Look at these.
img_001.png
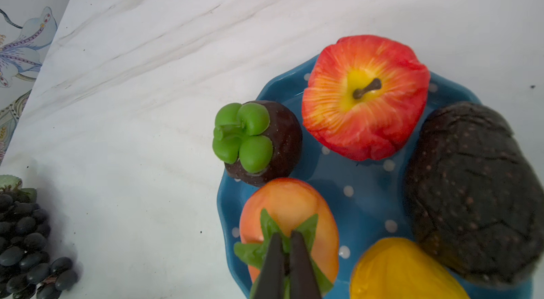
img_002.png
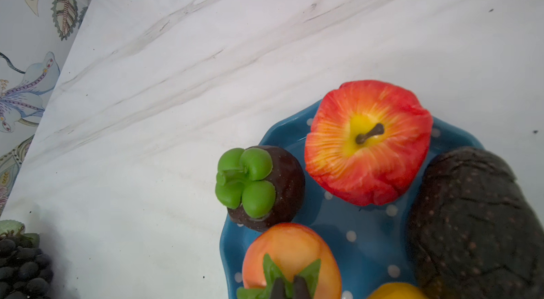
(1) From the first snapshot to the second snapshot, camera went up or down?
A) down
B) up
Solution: B)
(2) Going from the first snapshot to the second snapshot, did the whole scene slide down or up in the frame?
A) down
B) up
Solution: A)
